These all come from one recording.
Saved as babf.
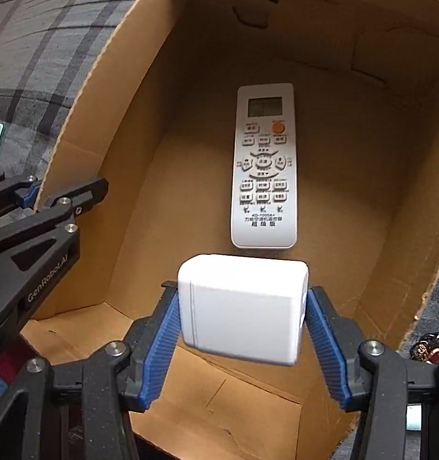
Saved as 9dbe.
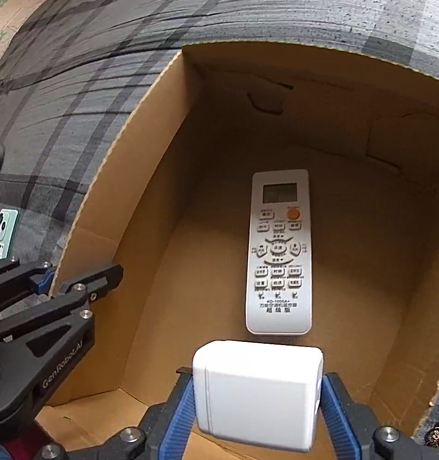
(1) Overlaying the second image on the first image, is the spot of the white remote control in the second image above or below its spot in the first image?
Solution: below
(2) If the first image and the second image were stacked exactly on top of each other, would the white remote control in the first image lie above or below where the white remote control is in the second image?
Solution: above
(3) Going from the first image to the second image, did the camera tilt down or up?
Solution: up
